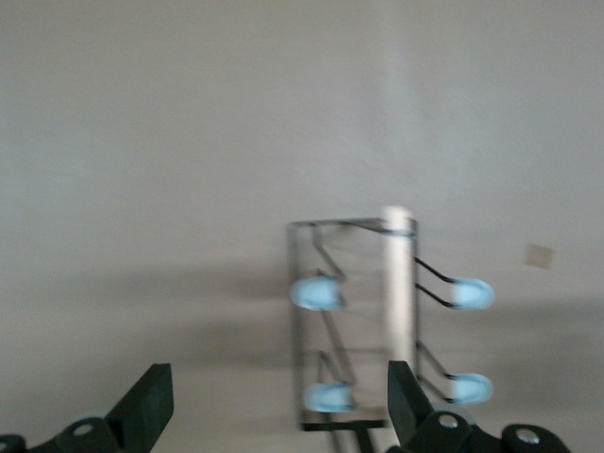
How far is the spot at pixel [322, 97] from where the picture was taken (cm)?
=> 38.3 centimeters
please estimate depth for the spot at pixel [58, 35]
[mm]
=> 374 millimeters
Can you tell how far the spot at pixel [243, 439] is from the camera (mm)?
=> 404 millimeters
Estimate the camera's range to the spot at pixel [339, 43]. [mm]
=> 380 millimeters
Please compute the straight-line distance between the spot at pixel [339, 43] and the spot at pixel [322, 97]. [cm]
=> 5.9 centimeters
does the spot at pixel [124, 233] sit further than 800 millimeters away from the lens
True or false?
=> false
